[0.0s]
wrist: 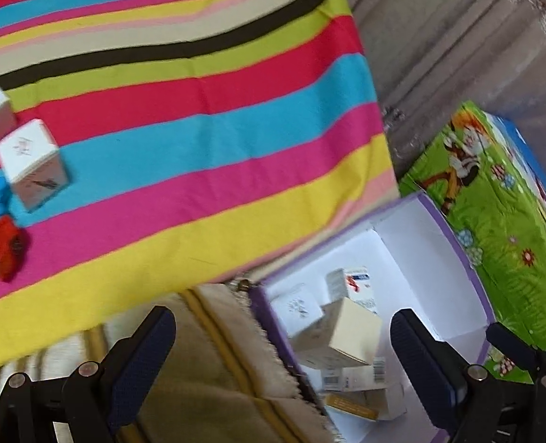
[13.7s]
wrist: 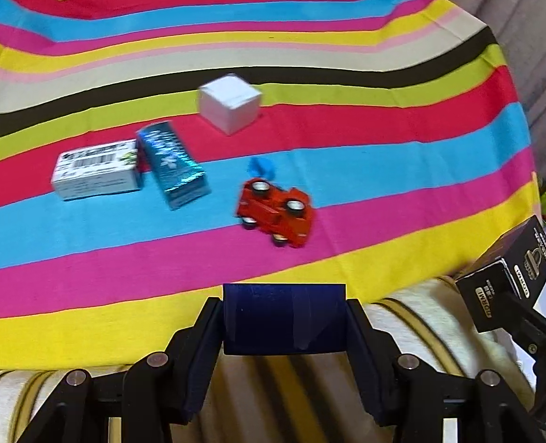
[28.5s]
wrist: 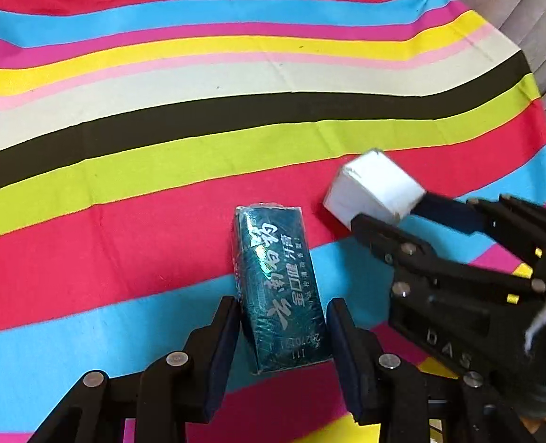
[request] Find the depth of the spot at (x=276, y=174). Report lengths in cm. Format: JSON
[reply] {"answer_cm": 21.3}
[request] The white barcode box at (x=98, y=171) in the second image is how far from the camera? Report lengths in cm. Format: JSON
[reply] {"answer_cm": 18.6}
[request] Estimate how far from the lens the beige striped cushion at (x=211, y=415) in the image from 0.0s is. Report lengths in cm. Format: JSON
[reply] {"answer_cm": 10.4}
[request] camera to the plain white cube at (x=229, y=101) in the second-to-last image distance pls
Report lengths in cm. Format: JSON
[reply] {"answer_cm": 23.2}
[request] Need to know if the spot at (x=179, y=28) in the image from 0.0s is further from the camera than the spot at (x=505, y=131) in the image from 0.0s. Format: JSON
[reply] {"answer": false}
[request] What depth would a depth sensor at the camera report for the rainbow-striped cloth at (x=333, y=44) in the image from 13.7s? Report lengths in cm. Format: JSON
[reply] {"answer_cm": 40.6}
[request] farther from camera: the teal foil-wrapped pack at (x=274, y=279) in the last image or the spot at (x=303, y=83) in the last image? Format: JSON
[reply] {"answer": "spot at (x=303, y=83) in the last image"}
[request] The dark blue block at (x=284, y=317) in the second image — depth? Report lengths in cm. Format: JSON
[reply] {"answer_cm": 10.1}
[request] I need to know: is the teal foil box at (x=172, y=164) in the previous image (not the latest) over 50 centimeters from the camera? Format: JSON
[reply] {"answer": false}
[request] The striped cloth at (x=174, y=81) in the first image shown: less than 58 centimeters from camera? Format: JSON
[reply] {"answer": true}
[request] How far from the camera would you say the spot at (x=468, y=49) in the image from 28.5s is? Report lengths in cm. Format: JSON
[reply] {"answer_cm": 33.8}
